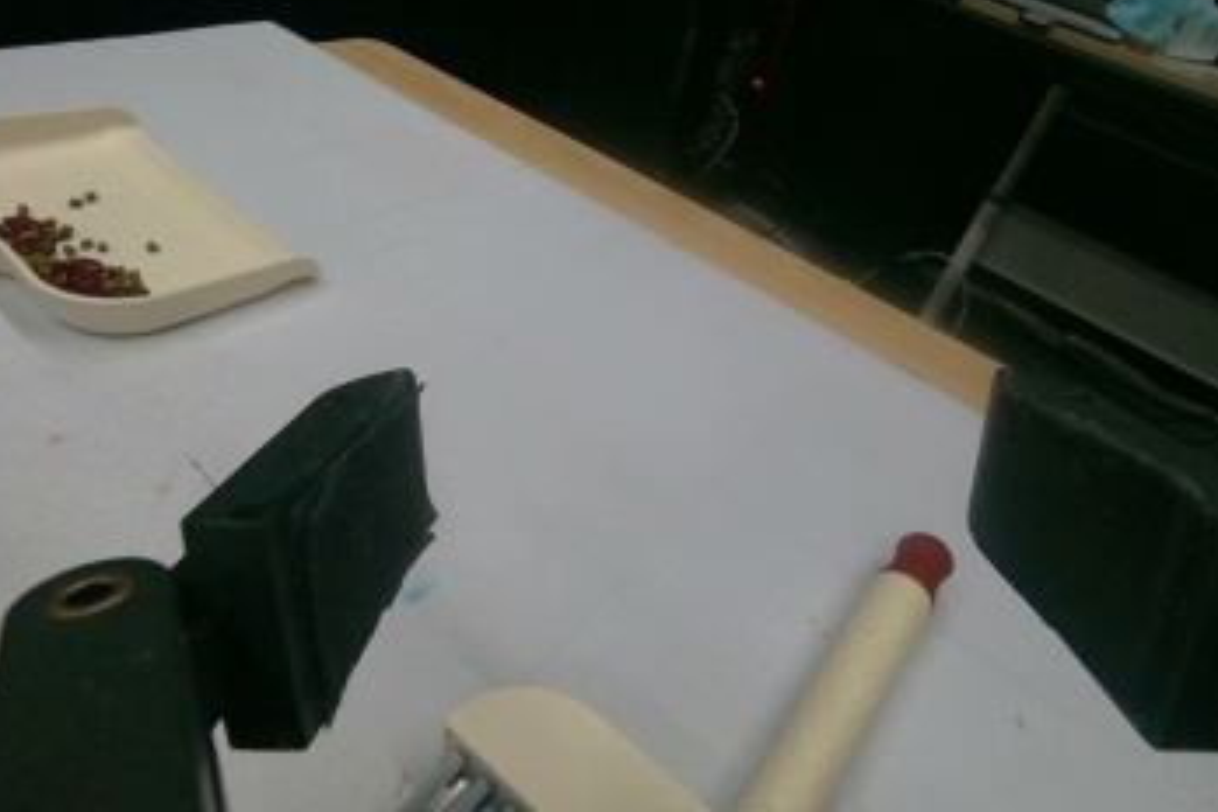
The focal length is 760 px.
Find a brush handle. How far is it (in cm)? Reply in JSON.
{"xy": [894, 603], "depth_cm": 25.8}
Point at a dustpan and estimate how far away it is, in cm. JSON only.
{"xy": [71, 166], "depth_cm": 38.9}
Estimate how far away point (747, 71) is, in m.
1.938
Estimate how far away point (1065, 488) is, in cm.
8.2
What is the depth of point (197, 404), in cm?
28.8
